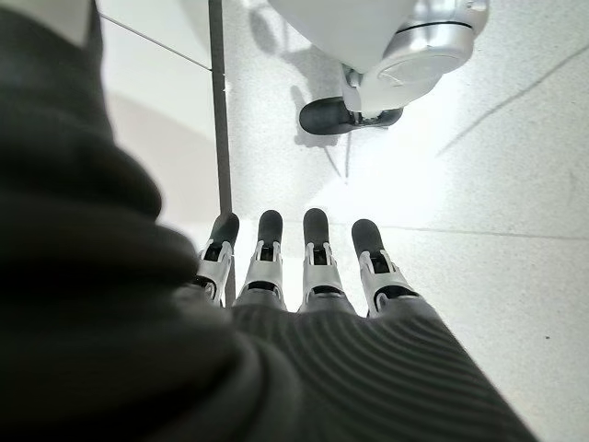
Prompt: Length of the straight line joining the floor seen at column 479, row 185 and point column 409, row 270? Give it in inches. Roughly is fine. Tell me briefly.
Response: Close to 7 in.

Prompt: Length of the straight line joining point column 438, row 288 and point column 496, row 109? Give it in inches. Roughly is fine. Tell me briefly.
Response: Close to 12 in.

Prompt: Length of the straight line joining point column 300, row 229 and point column 504, row 286? Give it in inches. Roughly is fine. Tell me briefly.
Response: Close to 14 in.

Prompt: Length of the straight line joining point column 545, row 331 and point column 115, row 56? Give it in inches. Roughly is fine. Tell me briefly.
Response: Close to 30 in.

Prompt: Camera-to-point column 496, row 109 range? Give it in inches. Roughly is fine. Tell me briefly.
Response: Looks like 17 in.

Prompt: From the camera, how far is the floor seen at column 479, row 185? Give it in inches. Roughly is fine. Tell me briefly.
Response: The camera is 18 in from the floor seen at column 479, row 185.

